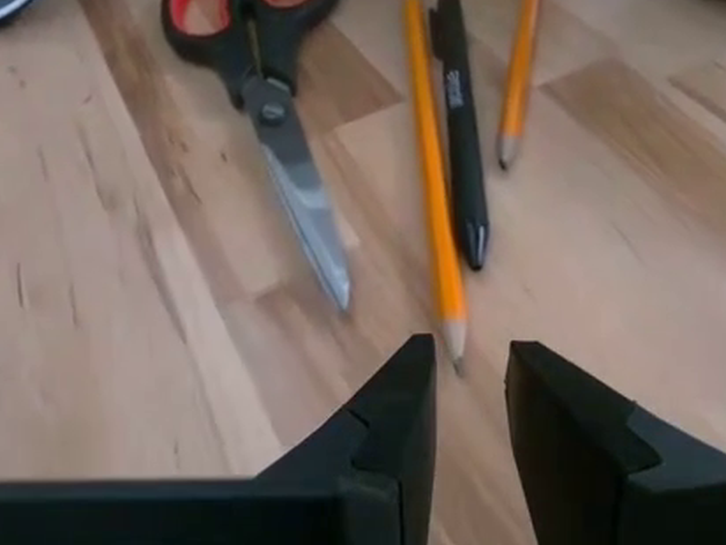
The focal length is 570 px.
**The point at x=656, y=108 is how far from the point at x=496, y=67 (cm)?**
Just about 6 centimetres.

**Please tell me the depth of the point at x=712, y=216 as seen from the camera. In cm, please.**
I'd estimate 16 centimetres.

**What's the depth of the point at x=711, y=57 in this frame (cm)?**
Looks like 20 centimetres.

**Checking: how far is the point at x=496, y=67 from my camera right now (cm)?**
It's 21 centimetres away.

**What's the distance between the point at x=711, y=57 and the point at x=376, y=212 (cm)?**
Roughly 15 centimetres.

**Check whether the distance from the camera to the point at x=656, y=108 exceeds 9.3 centimetres. Yes or no?**
yes

**In this picture, how far from the camera is the point at x=555, y=184 (cm)?**
The point at x=555, y=184 sits about 17 centimetres away.

